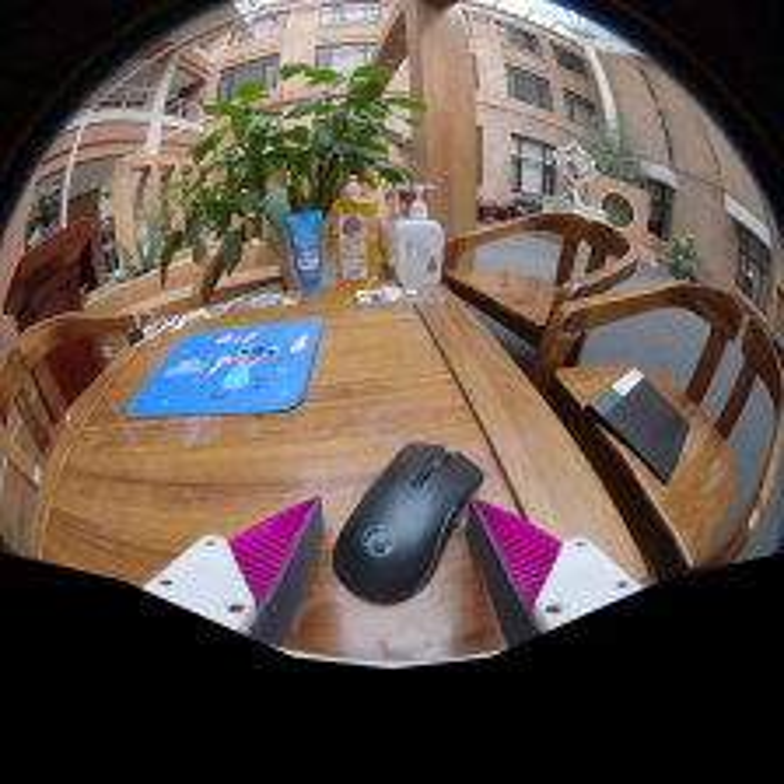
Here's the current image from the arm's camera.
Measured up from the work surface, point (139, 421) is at 0.00 m.
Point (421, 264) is 0.05 m above the work surface.
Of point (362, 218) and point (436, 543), point (436, 543) is lower.
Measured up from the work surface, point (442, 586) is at 0.00 m.
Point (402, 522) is 0.03 m above the work surface.
